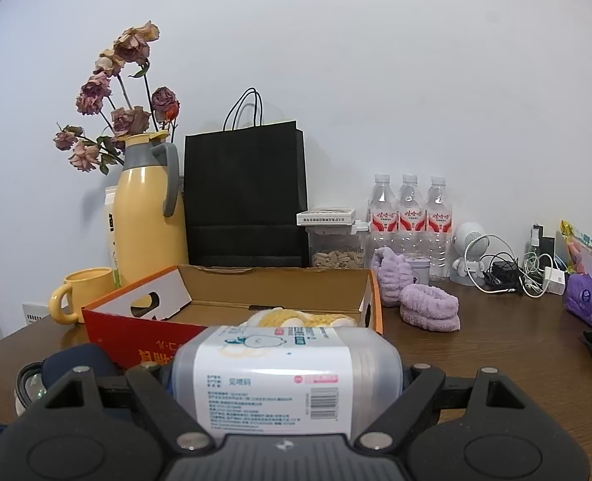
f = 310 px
When the white printed label at (281, 380) and the black paper bag at (246, 199) are compared by distance to the camera, the closer is the white printed label.
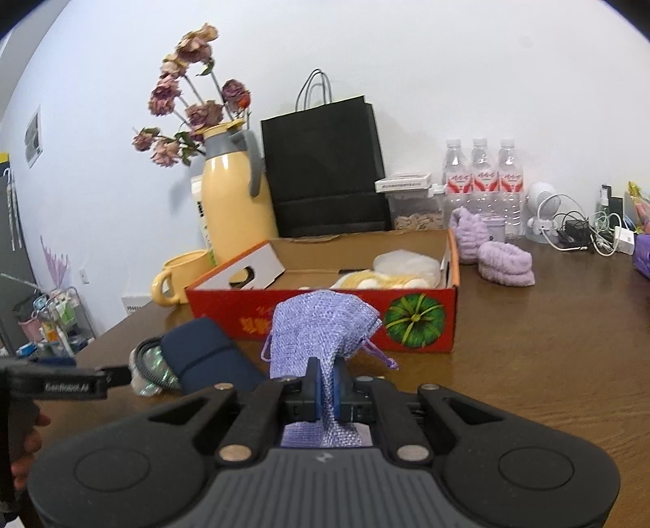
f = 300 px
When the red cardboard box at (414, 321) and the surface at (73, 209) are compared by distance to the camera, the closer is the red cardboard box at (414, 321).
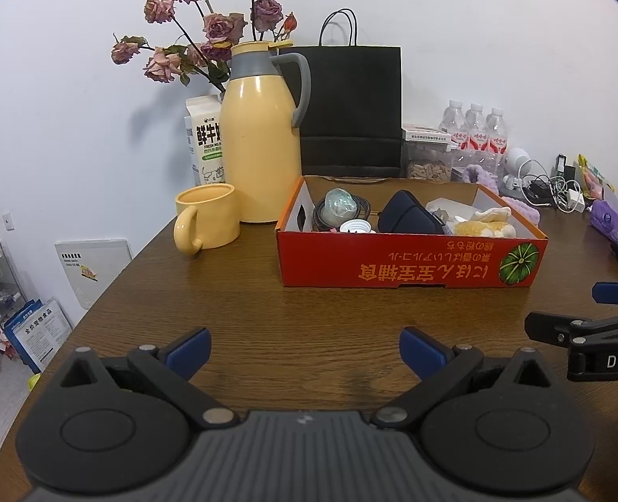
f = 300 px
When the red cardboard box at (407, 265) and the surface at (295, 375) are compared by distance to the camera, the closer is the surface at (295, 375).
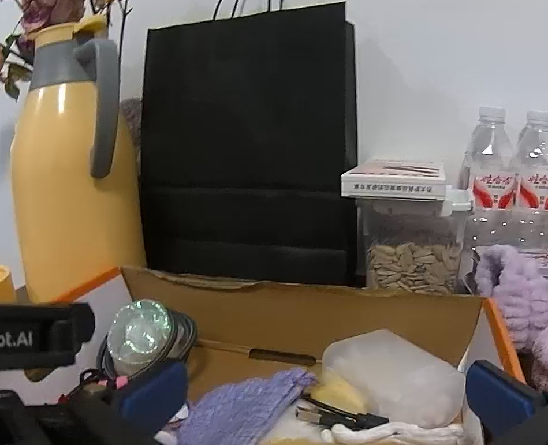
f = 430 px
When the surface at (462, 322) and the surface at (246, 208) are compared by distance to the camera, the closer is the surface at (462, 322).
